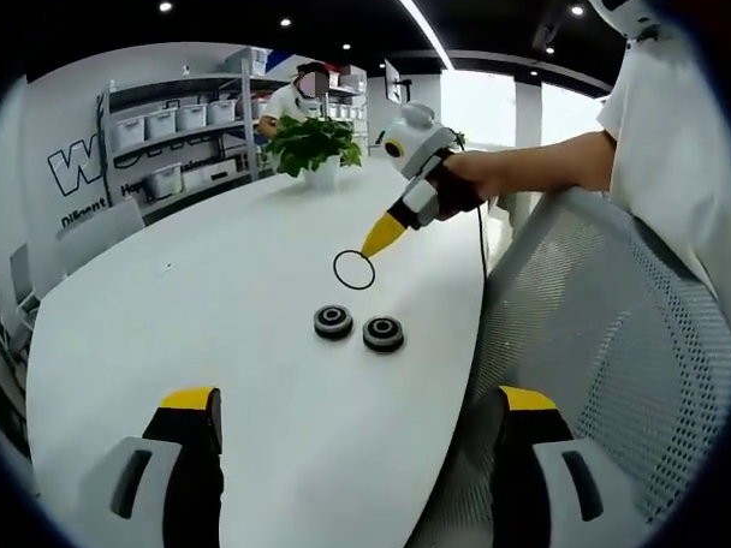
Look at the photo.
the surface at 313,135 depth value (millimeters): 779
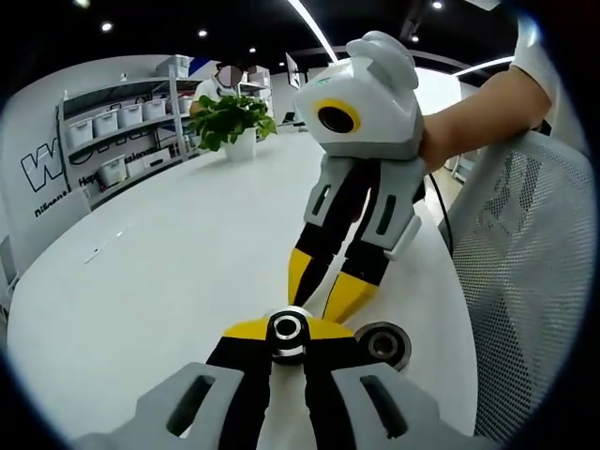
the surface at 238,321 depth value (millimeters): 148
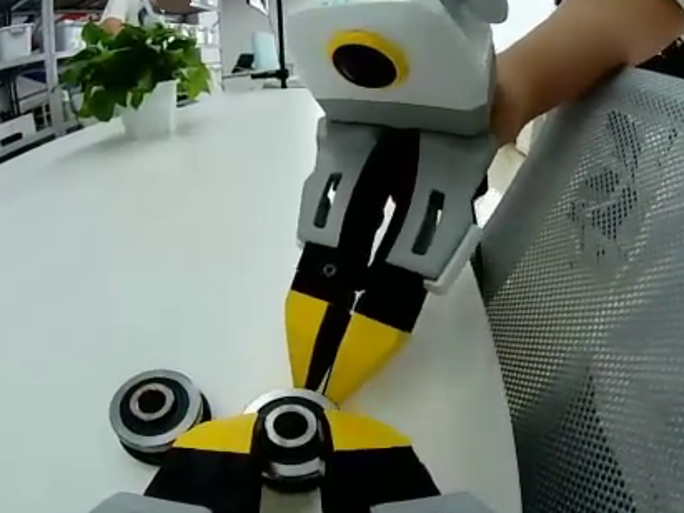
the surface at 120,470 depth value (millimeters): 106
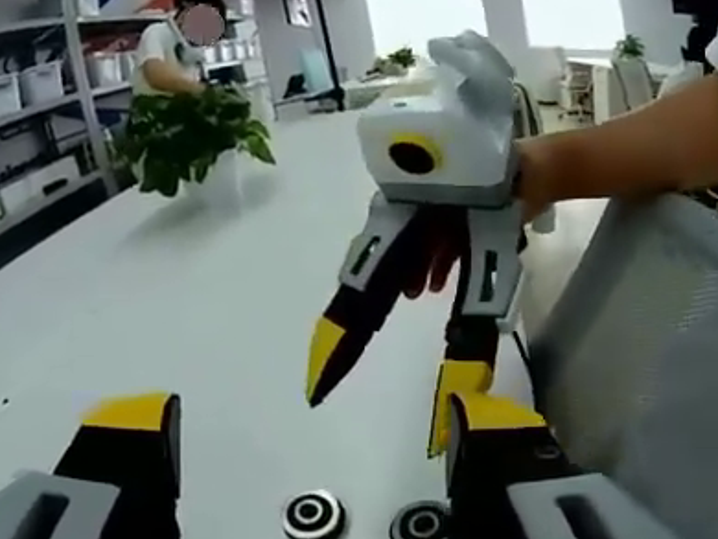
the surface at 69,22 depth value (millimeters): 1557
